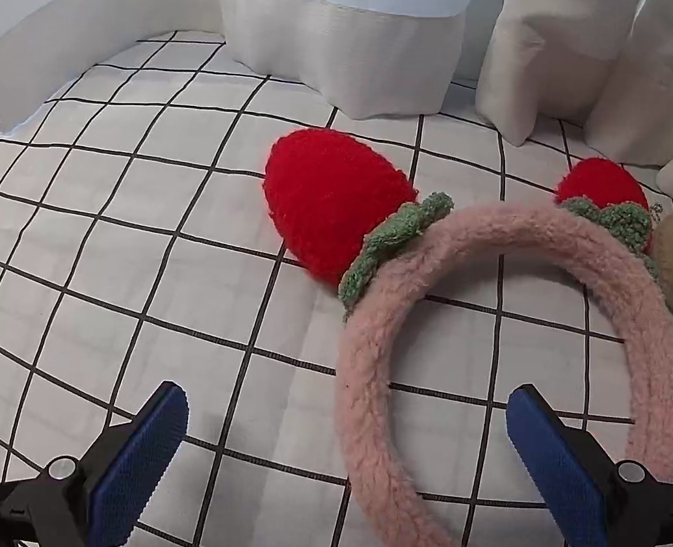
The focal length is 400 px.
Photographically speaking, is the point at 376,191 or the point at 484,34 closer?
the point at 376,191

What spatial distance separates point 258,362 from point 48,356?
0.10 m

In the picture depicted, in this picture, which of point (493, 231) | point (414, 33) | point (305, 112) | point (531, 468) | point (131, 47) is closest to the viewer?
point (531, 468)

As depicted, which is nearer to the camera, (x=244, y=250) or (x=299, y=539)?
(x=299, y=539)

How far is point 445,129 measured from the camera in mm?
207

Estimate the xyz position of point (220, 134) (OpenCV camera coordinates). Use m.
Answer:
(-0.061, -0.073, 0.194)

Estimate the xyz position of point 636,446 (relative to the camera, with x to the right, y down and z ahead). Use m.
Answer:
(0.129, 0.075, 0.124)

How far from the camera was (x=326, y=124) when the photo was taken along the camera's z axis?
0.20 meters

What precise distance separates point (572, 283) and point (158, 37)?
1.060 feet

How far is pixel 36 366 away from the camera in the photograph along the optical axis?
0.445 feet

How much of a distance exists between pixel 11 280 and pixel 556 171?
302 millimetres

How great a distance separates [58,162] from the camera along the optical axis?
0.605 feet

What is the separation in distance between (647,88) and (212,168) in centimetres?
24.9

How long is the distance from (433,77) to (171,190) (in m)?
0.14

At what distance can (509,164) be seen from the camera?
0.20 m

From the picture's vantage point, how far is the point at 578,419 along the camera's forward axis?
0.14 metres

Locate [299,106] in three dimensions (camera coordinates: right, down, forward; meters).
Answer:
(-0.021, -0.092, 0.207)

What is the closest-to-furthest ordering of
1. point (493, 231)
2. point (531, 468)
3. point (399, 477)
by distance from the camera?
point (531, 468) < point (399, 477) < point (493, 231)

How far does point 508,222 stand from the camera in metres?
0.14

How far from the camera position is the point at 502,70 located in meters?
0.17

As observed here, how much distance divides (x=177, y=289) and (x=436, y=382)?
0.362 feet

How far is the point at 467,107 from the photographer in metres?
0.22

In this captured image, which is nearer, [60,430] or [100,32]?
[60,430]
